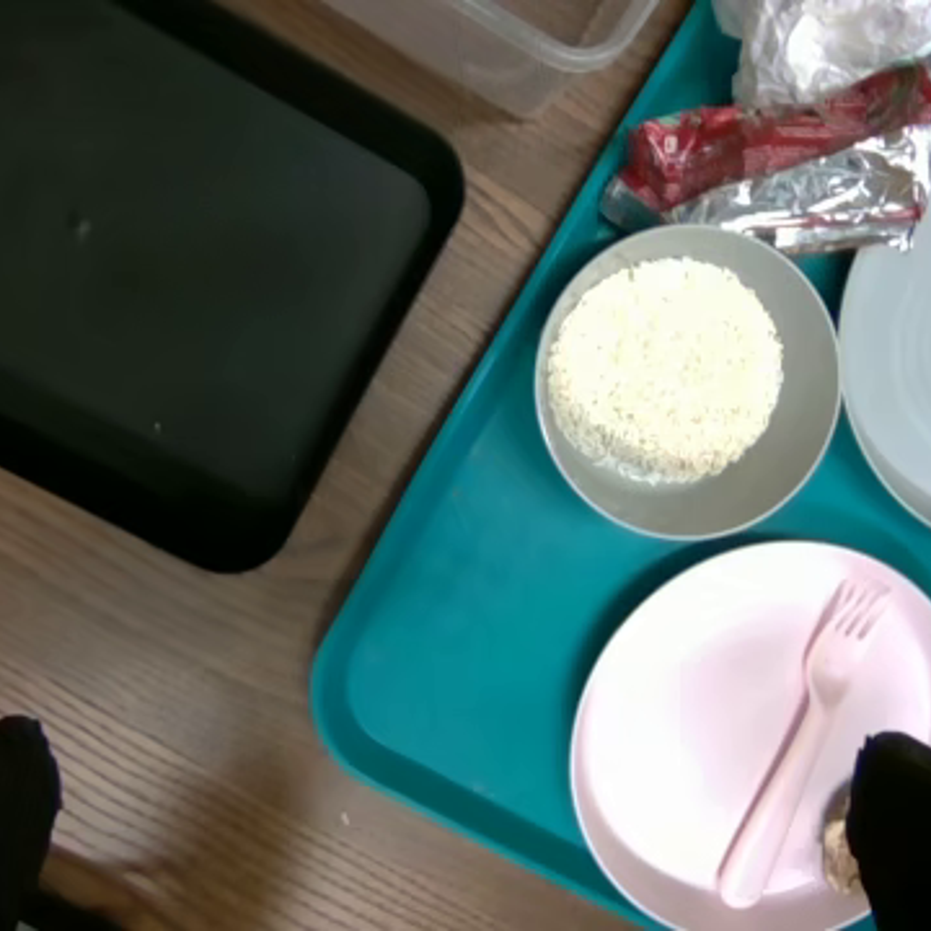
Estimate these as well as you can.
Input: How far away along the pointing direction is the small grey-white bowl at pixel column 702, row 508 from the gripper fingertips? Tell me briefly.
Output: 9.5 in forward.
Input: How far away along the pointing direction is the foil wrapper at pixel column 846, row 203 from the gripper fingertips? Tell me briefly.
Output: 10.4 in forward.
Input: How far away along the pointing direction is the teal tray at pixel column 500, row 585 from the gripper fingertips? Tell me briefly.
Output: 9.4 in forward.
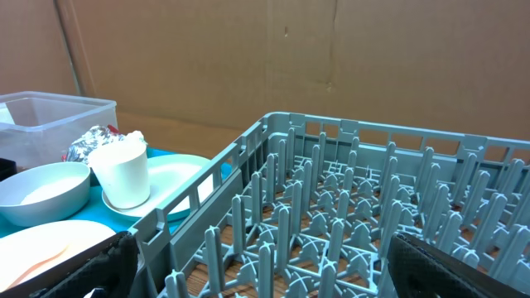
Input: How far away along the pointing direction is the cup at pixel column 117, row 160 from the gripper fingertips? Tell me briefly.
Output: 9.9 in forward.
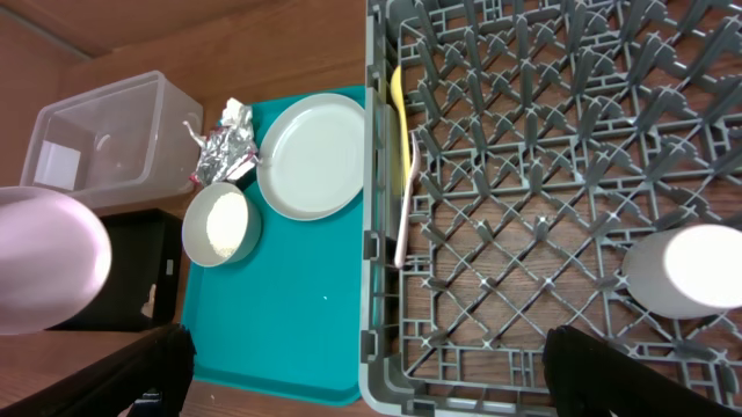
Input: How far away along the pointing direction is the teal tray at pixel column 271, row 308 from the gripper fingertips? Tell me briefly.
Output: 13.1 in forward.
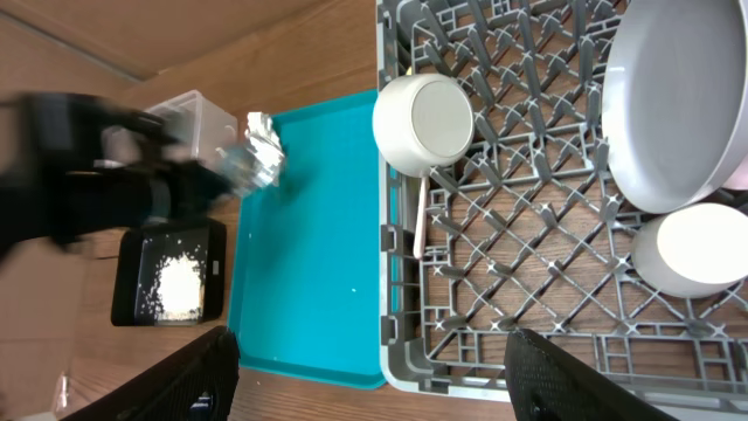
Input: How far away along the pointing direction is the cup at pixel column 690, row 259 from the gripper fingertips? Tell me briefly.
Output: 6.2 in forward.
